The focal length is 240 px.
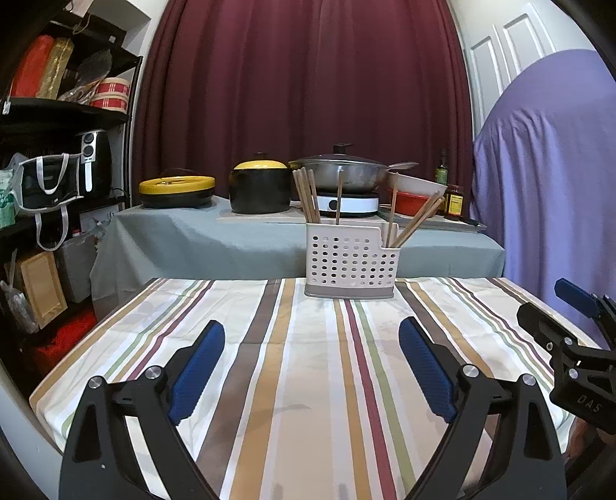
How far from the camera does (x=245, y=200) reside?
0.703 meters

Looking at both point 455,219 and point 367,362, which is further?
point 455,219

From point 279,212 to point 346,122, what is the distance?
22.87 inches

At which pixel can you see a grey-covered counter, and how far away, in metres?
(193, 239), 0.598 metres

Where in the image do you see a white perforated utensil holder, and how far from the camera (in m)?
(351, 262), 0.441 m

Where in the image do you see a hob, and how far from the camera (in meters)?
(359, 205), 0.657 meters

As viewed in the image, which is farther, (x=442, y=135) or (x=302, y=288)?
(x=442, y=135)

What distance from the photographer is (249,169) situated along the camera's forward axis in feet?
2.170

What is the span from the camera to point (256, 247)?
59.6 centimetres

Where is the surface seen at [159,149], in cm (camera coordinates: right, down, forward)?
(-78.2, -56.5, 94.0)

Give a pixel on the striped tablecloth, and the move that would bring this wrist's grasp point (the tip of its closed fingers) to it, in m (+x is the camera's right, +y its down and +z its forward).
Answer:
(308, 365), offset (-0.003, 0.101, 0.150)

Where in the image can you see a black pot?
(260, 189)

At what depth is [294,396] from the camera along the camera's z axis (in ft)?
0.757

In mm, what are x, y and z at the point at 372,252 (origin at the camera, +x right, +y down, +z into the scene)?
(115, -12, 434)

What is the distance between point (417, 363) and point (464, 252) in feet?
2.170

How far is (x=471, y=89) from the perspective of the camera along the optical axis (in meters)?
0.826

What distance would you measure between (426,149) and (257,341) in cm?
116.6

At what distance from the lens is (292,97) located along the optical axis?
938 millimetres

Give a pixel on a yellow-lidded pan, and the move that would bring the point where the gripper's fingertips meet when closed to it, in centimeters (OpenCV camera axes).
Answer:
(177,190), offset (-42.2, -25.1, 51.1)

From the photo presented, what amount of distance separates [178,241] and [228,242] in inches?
6.57

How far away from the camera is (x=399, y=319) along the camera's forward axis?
0.390m

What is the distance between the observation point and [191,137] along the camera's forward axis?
0.960 m

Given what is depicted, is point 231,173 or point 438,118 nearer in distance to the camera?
point 231,173
